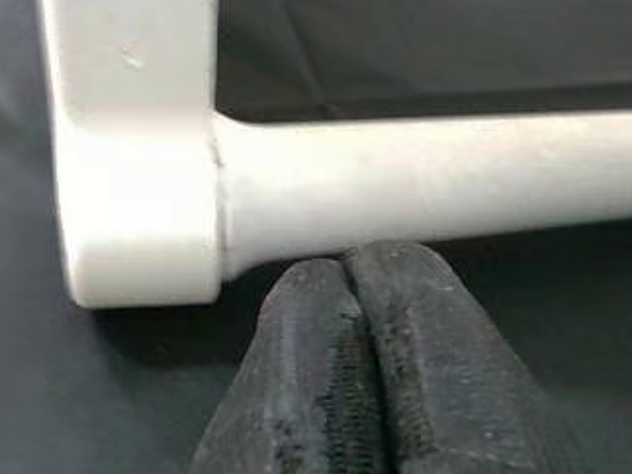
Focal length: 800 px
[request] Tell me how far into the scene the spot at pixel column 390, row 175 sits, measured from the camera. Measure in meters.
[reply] I'd estimate 0.23 meters.
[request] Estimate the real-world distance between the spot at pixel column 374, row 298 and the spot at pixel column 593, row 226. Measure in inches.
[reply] Somewhere around 9 inches.
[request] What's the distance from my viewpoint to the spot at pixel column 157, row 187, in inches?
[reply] Roughly 8 inches from the viewpoint.
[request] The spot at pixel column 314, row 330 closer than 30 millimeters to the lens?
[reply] No.
